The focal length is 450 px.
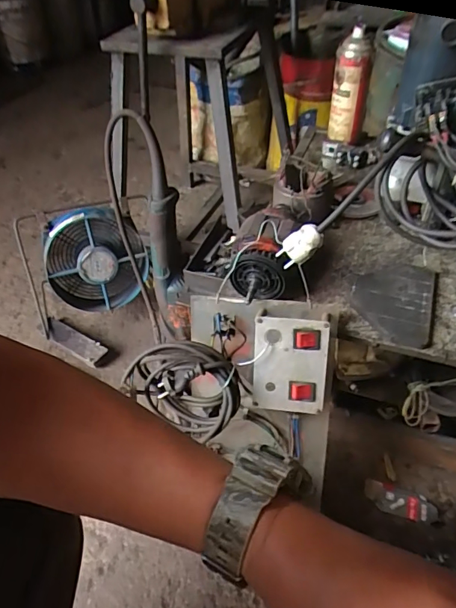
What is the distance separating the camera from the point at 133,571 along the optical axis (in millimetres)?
659

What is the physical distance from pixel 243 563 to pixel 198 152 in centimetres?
128.7

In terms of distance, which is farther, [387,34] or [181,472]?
[387,34]

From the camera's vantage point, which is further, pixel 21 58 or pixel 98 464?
pixel 21 58

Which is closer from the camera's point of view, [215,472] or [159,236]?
[215,472]

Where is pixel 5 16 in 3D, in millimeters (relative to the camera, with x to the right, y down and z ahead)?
(-827, -1066, 1676)

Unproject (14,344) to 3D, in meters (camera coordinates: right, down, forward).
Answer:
(-0.145, 0.028, 0.307)

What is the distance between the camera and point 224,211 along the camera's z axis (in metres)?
1.181

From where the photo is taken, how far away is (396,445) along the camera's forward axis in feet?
2.450

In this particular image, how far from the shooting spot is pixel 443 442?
0.697 m

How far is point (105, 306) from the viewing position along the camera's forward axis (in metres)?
0.960

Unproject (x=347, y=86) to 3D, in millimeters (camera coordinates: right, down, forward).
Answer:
(223, -404, 842)

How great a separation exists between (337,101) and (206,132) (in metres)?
0.532

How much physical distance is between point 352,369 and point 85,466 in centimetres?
53.4

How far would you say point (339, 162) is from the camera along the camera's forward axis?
85.8cm

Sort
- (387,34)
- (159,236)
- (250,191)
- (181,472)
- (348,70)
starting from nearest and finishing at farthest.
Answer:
(181,472), (159,236), (348,70), (387,34), (250,191)

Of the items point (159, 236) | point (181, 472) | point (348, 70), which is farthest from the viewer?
point (348, 70)

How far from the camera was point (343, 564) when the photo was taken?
205 mm

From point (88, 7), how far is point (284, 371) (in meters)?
1.670

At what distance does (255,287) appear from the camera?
1.930ft

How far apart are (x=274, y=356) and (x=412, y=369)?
0.293 m

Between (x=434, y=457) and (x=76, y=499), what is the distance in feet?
2.091

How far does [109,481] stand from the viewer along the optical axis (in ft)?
0.830
